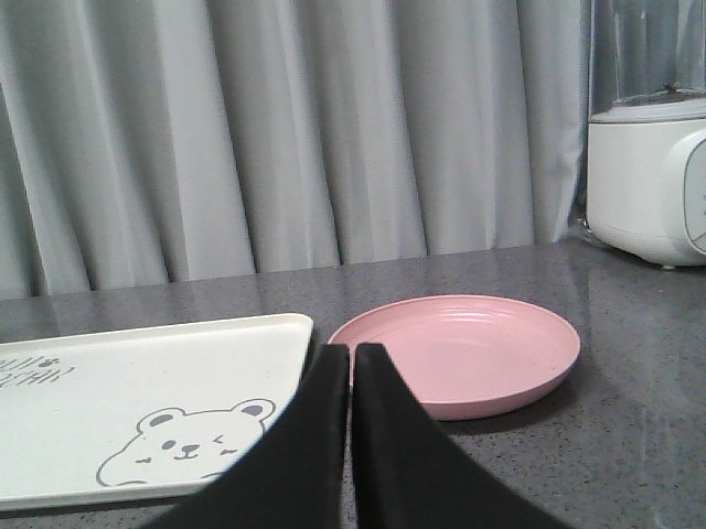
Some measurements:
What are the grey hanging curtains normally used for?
Blocking light and giving privacy.
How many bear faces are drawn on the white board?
There is one bear face.
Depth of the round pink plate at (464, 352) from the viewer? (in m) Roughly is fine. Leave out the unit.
0.47
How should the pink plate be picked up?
Grip it gently by the rim.
